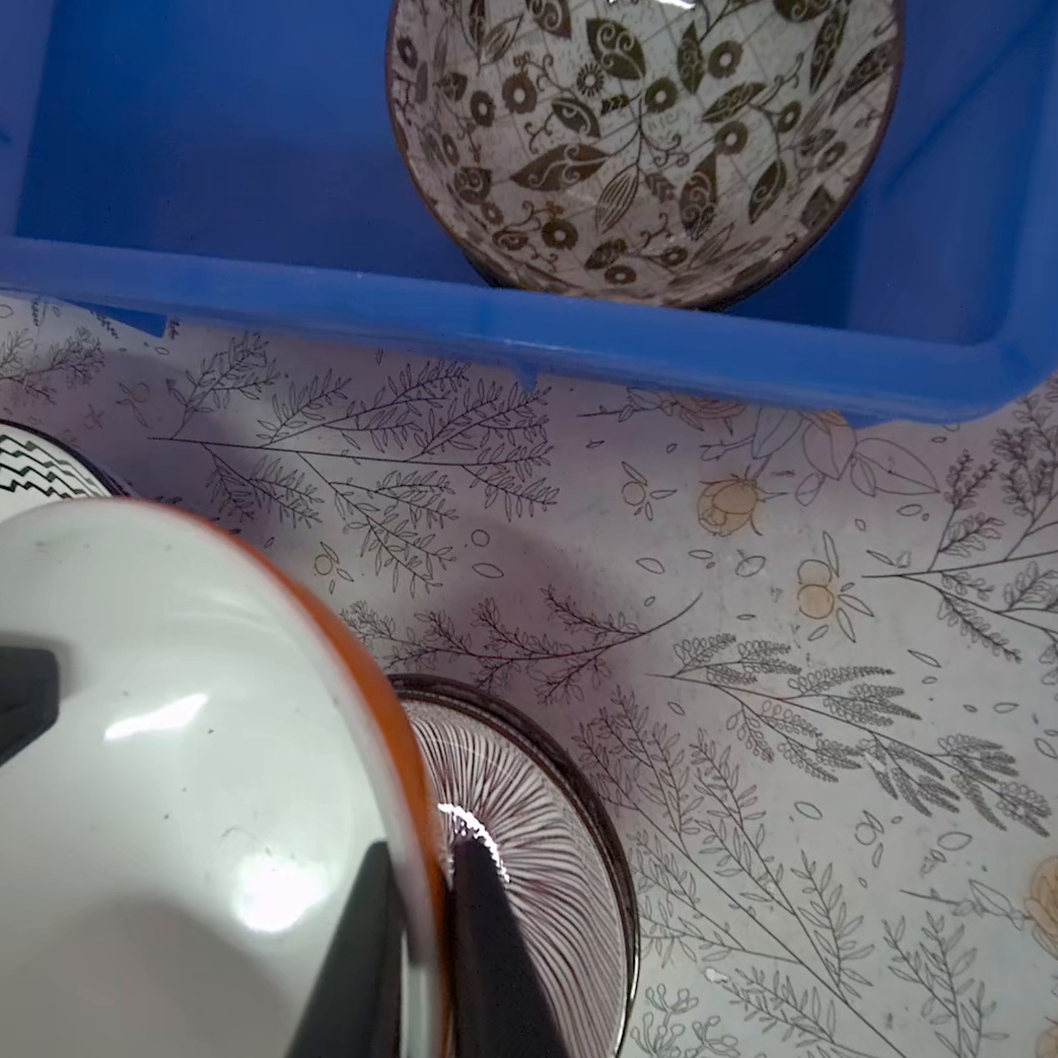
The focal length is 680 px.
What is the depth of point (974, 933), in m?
0.203
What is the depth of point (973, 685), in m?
0.206
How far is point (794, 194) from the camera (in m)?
0.170
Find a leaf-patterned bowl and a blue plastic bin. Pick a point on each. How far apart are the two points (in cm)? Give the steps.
Leaf-patterned bowl: at (645, 65), depth ≈ 20.3 cm
Blue plastic bin: at (64, 98), depth ≈ 29.9 cm
Offset across the image ≈ 22.8 cm
Depth offset = 29.9 - 20.3 = 9.6 cm
Total distance = √(offset across the image² + depth offset²) = √(22.8² + 9.6²) = 24.7 cm
